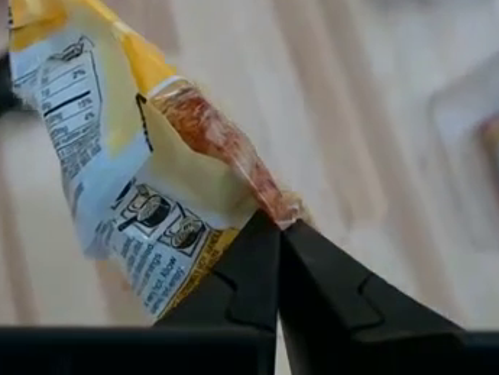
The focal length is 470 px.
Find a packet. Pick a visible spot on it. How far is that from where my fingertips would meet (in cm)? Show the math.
Where the fingertips would meet: at (279, 232), depth ≈ 10.9 cm
Packet: at (168, 178), depth ≈ 11.3 cm
Forward = object depth − fingertip depth = 11.3 − 10.9 = 0.4 cm
Right of the fingertips ≈ -2.6 cm
Down from the fingertips ≈ -1.2 cm
Distance = √(forward² + right² + down²) = √(0.4² + (-2.6)² + (-1.2)²) = 2.9 cm
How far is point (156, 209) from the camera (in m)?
0.114
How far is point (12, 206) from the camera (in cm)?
24.5
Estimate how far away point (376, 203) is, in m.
0.361
